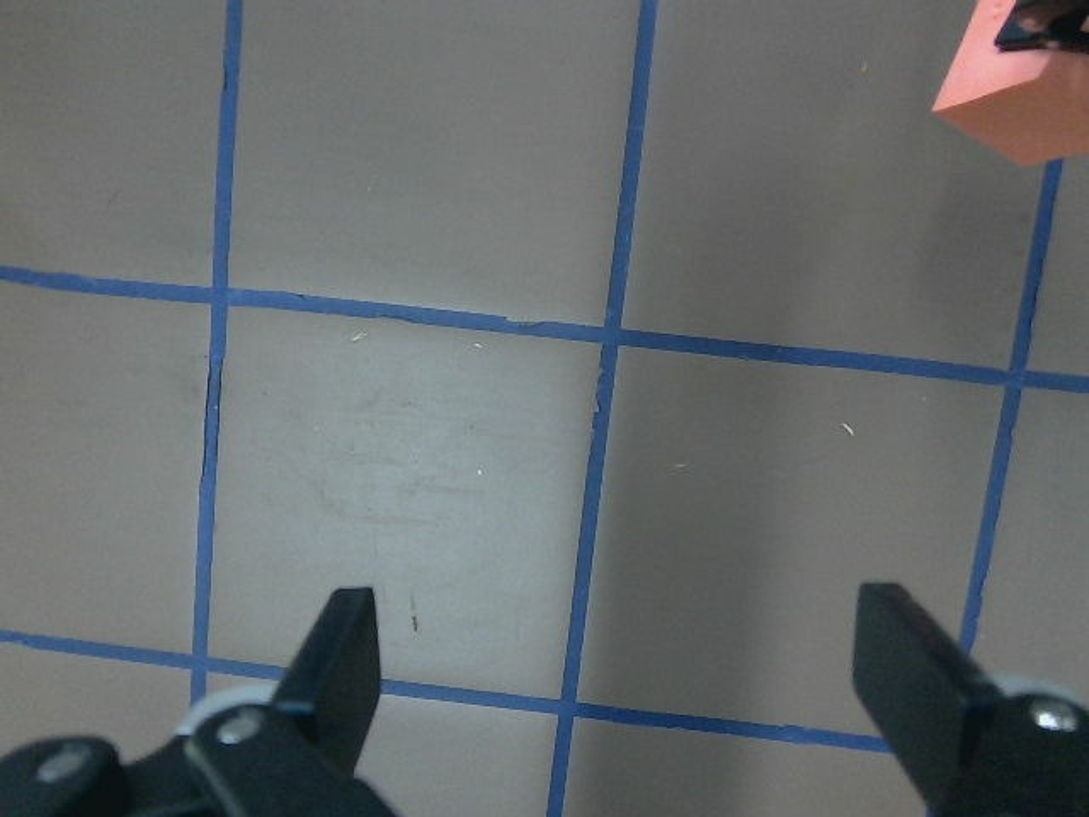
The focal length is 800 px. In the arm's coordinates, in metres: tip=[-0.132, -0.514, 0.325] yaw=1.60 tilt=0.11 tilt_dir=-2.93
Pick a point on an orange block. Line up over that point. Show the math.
Orange block: at (1018, 101)
Going straight down, the gripper lands at: (601, 415)
Offset right in the image ~ 0.161 m
Offset up in the image ~ 0.137 m
Image right, in the arm's axes = (cos(yaw), sin(yaw)) = (cos(1.60), sin(1.60)) = (-0.029, 1.000)
Image up, in the arm's axes = (-sin(yaw), cos(yaw)) = (-1.000, -0.029)
Move = offset right * image right + offset up * image up = 0.161 * (-0.029, 1.000) + 0.137 * (-1.000, -0.029) = (-0.142, 0.157) m
Target = tip + move = (-0.132, -0.514) + (-0.142, 0.157) = (-0.274, -0.357) m
Distance to move = sqrt((-0.142)**2 + 0.157**2) = 0.212 m
Lined up already (within 0.02 m)? 0.212 >= 0.02, so no
